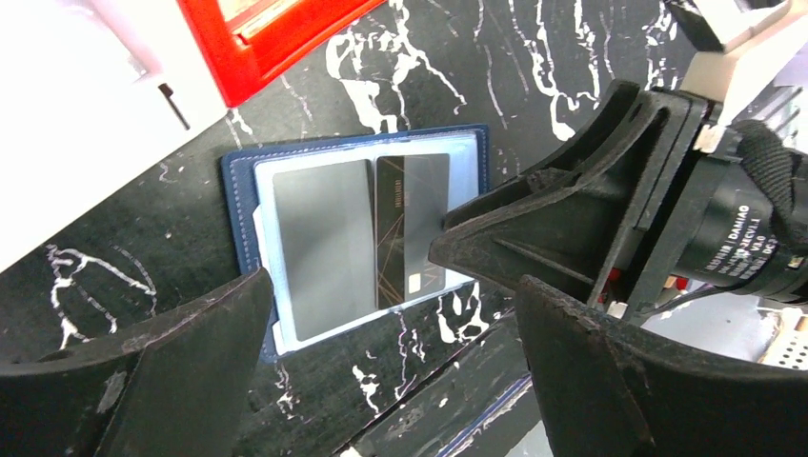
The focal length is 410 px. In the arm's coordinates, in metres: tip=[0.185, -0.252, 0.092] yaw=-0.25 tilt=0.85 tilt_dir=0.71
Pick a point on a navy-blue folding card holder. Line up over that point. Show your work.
Navy-blue folding card holder: at (340, 202)
Going straight down, the gripper lands at: (316, 242)
Error right in the image ~ 0.013 m
Error up in the image ~ 0.020 m
Image right, in the arm's axes = (cos(yaw), sin(yaw)) = (cos(-0.25), sin(-0.25)) = (0.969, -0.247)
Image up, in the arm's axes = (-sin(yaw), cos(yaw)) = (0.247, 0.969)
Move = error right * image right + error up * image up = 0.013 * (0.969, -0.247) + 0.020 * (0.247, 0.969) = (0.018, 0.016) m
Goal = tip + move = (0.185, -0.252) + (0.018, 0.016) = (0.203, -0.236) m
Length of the move = sqrt(0.018**2 + 0.016**2) = 0.024 m
Lined up already (within 0.02 m)? 0.024 >= 0.02, so no
